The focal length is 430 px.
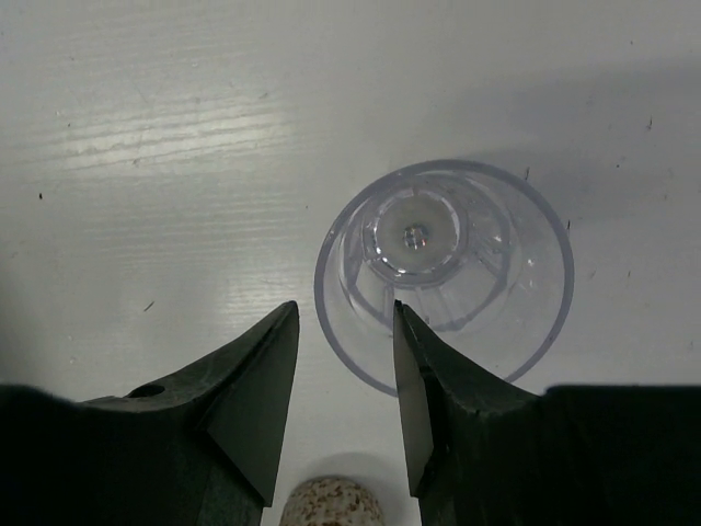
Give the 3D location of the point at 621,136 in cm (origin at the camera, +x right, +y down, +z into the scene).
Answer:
(12.9, -6.1, 20.9)

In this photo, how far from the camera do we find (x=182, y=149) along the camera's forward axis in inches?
8.41

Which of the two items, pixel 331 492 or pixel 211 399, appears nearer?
pixel 211 399

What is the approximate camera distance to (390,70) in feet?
0.66

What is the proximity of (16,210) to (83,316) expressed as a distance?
6.5 cm

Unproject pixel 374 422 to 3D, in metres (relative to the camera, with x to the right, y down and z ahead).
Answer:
(0.009, 0.097, 0.257)

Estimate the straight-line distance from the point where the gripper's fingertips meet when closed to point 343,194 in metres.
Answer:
0.09

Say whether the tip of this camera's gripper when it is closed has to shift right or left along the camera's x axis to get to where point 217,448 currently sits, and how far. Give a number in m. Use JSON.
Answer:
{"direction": "left", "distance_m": 0.018}

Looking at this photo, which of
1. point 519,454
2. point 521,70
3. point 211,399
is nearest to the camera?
point 519,454

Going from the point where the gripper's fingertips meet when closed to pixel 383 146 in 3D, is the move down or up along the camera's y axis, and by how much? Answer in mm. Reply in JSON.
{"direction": "up", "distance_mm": 75}

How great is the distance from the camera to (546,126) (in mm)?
208

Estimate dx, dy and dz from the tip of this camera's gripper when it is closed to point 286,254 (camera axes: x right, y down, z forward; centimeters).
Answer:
(-3.3, -2.1, 7.9)

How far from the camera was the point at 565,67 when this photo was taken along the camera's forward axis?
0.20 m

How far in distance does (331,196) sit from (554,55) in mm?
125

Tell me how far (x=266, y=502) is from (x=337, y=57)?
0.18 metres

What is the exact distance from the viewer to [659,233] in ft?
0.73

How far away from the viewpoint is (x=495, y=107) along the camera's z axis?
206mm

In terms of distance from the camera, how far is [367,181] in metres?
0.22

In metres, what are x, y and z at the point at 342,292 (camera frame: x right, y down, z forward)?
(-0.009, 0.017, 0.234)

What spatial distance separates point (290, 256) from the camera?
0.750 feet

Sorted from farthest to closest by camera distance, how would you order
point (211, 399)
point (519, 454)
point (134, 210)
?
point (134, 210) → point (211, 399) → point (519, 454)

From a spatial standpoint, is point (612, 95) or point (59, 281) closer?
point (612, 95)

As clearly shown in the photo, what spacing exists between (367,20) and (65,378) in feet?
0.85

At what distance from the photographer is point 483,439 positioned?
0.153ft

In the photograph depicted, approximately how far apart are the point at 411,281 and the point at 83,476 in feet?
0.65

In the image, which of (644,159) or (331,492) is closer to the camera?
(644,159)

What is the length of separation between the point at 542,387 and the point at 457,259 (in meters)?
0.10
